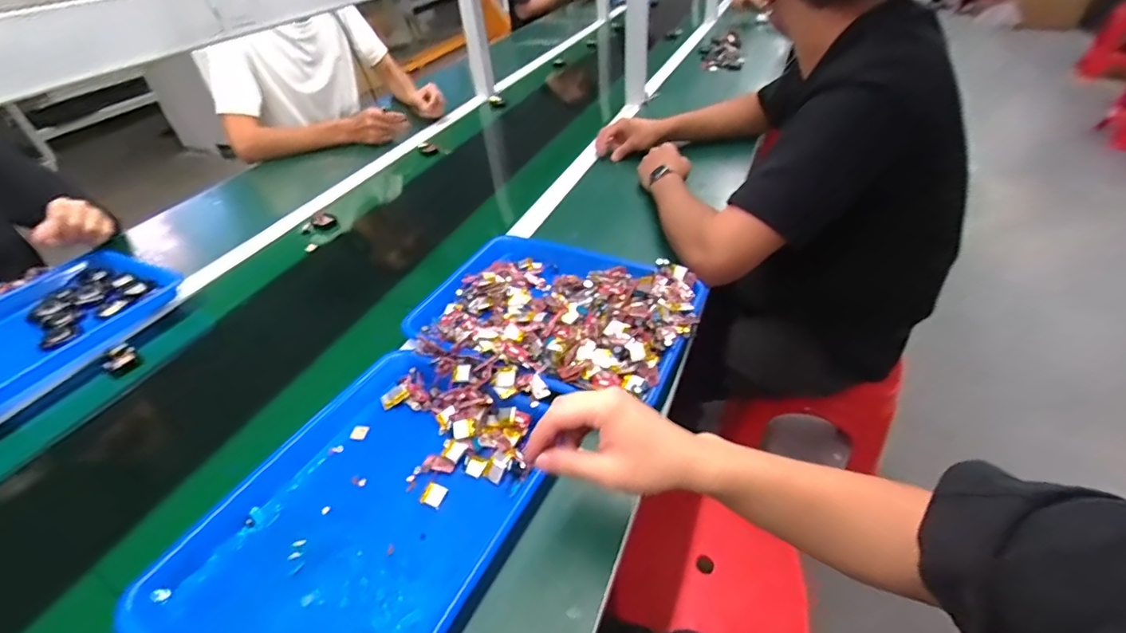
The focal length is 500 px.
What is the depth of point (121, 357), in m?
0.647
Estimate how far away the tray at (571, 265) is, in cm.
62.7
